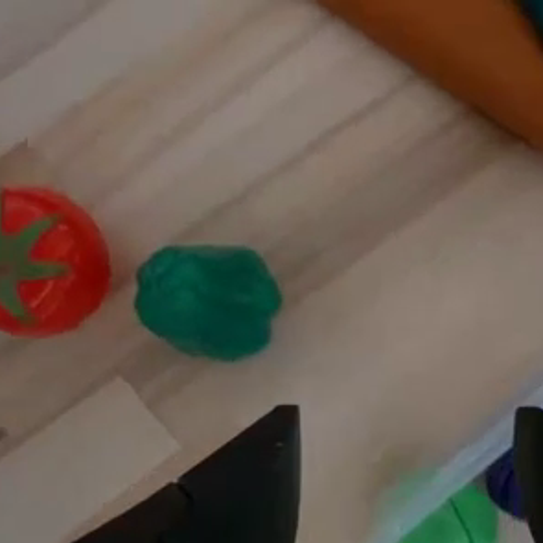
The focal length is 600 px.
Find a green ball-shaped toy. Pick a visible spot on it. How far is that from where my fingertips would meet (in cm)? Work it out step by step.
Where the fingertips would meet: at (410, 440), depth ≈ 11.0 cm
Green ball-shaped toy: at (210, 295), depth ≈ 20.5 cm
Forward = object depth − fingertip depth = 20.5 − 11.0 = 9.5 cm
Right of the fingertips ≈ -6.0 cm
Down from the fingertips ≈ -3.3 cm
Straight-line distance = √(forward² + right² + down²) = √(9.5² + (-6.0)² + (-3.3)²) = 11.7 cm
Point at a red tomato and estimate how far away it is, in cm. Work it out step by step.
Location: (26, 258)
Edge pixels: (26, 188), (26, 335)
Span in pixels = 335 − 188 = 147 px
Actual span ≈ 5.1 cm
Distance = focal length × actual span / span in pixels = 600 × 5.1 / 147 = 20.8 cm
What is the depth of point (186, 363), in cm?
25.7
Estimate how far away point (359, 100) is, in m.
0.26
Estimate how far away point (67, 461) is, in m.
0.25
